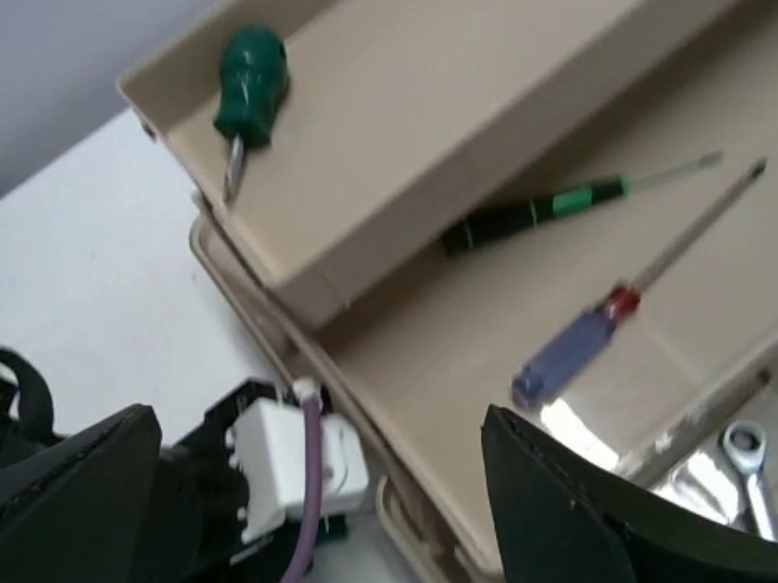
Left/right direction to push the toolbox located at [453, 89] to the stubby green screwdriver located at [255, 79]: left.
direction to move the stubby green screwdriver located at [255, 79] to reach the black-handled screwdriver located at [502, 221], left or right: right
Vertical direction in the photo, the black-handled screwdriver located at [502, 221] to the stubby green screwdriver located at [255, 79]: up.
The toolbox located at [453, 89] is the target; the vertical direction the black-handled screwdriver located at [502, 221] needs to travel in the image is up.
